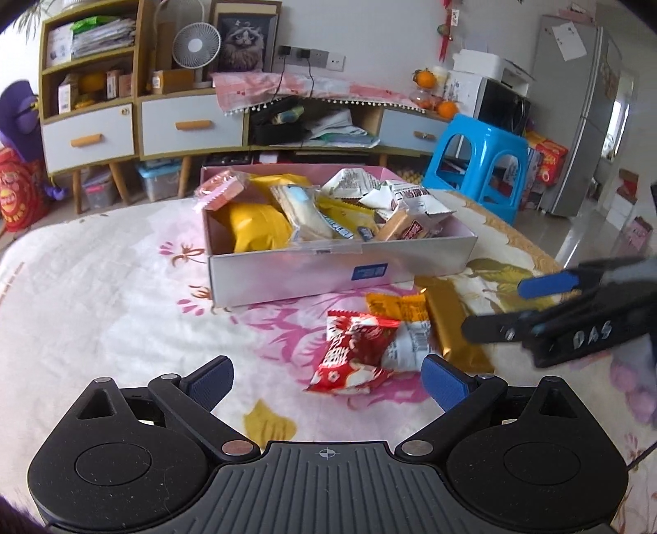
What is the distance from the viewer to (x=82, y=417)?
6.1cm

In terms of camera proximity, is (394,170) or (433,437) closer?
(433,437)

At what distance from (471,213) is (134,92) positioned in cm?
104.0

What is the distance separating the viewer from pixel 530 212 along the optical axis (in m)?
1.658

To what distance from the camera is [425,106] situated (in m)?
1.287

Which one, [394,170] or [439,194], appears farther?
[394,170]

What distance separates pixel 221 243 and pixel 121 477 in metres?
0.212

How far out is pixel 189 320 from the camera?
8.29 inches

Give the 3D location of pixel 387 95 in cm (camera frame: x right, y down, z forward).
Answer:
(24.3, -78.8, 109.3)

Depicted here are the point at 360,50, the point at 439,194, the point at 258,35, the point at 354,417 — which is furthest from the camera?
the point at 360,50

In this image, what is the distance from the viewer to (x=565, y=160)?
142.7 centimetres

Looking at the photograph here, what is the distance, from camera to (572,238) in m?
1.579

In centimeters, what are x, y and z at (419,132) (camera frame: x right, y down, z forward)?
(40.4, -67.9, 121.0)

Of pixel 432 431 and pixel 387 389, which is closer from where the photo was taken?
pixel 432 431

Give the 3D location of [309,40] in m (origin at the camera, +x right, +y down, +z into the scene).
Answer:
(-0.086, -1.058, 1.018)

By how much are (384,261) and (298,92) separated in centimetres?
97.1

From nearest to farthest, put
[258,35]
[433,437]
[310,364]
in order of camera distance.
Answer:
[433,437], [310,364], [258,35]

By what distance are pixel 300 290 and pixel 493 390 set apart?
174mm

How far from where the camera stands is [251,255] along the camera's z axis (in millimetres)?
200

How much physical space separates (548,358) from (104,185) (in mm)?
1280

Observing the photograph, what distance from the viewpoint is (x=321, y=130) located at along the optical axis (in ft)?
3.557

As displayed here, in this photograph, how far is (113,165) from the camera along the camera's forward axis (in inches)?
32.87

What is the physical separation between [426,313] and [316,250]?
96 mm
